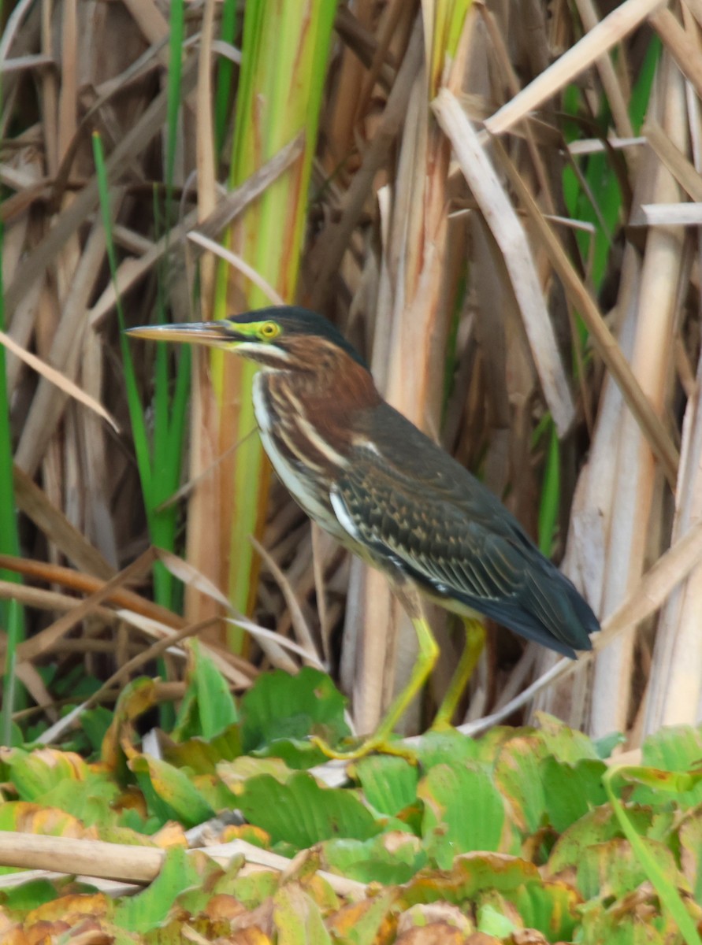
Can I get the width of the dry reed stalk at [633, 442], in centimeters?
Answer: 2.2 cm
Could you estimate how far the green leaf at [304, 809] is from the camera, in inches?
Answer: 39.9 in
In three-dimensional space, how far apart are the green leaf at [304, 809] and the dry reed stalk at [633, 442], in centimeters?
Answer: 30.6 cm
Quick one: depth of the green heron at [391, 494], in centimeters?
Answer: 119.8 cm
